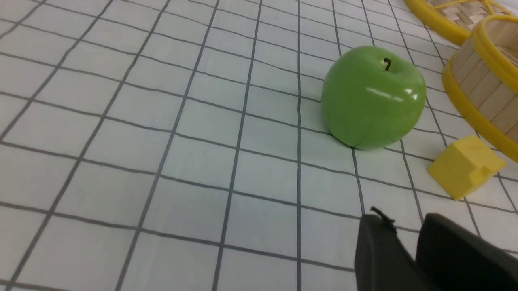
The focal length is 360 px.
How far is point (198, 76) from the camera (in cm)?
31.6
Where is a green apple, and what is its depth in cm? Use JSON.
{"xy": [372, 97], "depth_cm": 26.3}
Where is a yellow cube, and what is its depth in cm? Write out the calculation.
Location: (465, 165)
Endpoints: (442, 188), (487, 145)
Span in pixels = √((487 - 442)² + (188 - 145)²) = 62 px
True span ≈ 4.8 cm
Depth = focal length · true span / span in pixels = 360 · 4.8 / 62 = 27.9 cm
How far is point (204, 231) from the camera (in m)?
0.22
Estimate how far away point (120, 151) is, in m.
0.24
